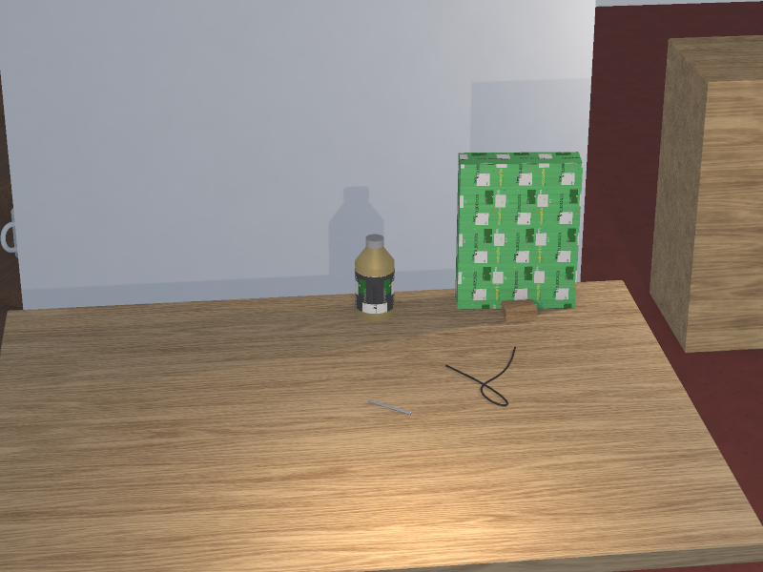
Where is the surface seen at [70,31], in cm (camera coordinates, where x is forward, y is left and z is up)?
(307.2, 54.7, 44.7)

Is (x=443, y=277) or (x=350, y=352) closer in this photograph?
(x=350, y=352)

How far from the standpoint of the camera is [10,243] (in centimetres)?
354.7

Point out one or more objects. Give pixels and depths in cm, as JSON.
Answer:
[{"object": "bottle", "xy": [374, 281], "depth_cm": 284.2}]

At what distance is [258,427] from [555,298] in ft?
2.019

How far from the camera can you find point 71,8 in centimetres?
305.4

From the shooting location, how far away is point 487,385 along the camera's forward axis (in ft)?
8.759

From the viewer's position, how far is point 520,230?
285.6cm

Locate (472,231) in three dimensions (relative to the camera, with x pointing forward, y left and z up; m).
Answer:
(2.854, -0.149, 0.090)

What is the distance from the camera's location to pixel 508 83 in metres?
3.209

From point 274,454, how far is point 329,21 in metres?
0.952

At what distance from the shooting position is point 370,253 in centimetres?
283.8

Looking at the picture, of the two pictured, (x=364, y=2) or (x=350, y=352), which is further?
(x=364, y=2)

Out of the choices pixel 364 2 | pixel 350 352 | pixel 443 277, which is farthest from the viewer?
pixel 443 277

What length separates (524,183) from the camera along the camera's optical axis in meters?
2.821

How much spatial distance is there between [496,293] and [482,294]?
0.024 meters

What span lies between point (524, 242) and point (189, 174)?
0.695 metres

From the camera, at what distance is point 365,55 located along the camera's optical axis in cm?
315.5
